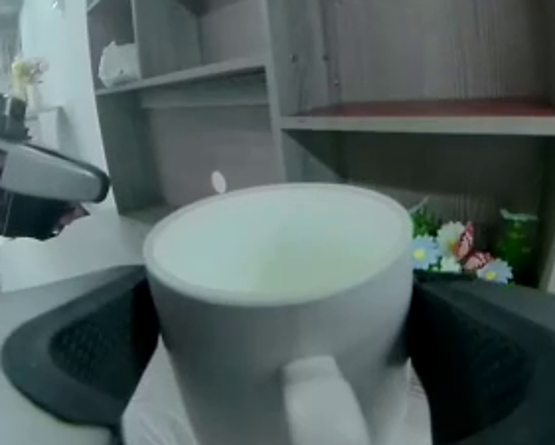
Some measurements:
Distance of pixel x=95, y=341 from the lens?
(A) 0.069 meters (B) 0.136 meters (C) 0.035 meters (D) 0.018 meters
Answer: (A) 0.069 meters
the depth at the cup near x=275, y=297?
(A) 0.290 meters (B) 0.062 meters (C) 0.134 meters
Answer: (B) 0.062 meters
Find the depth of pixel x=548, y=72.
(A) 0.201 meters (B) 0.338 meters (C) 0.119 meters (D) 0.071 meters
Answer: (A) 0.201 meters
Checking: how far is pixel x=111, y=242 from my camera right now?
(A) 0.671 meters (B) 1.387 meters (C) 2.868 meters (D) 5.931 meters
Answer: (A) 0.671 meters
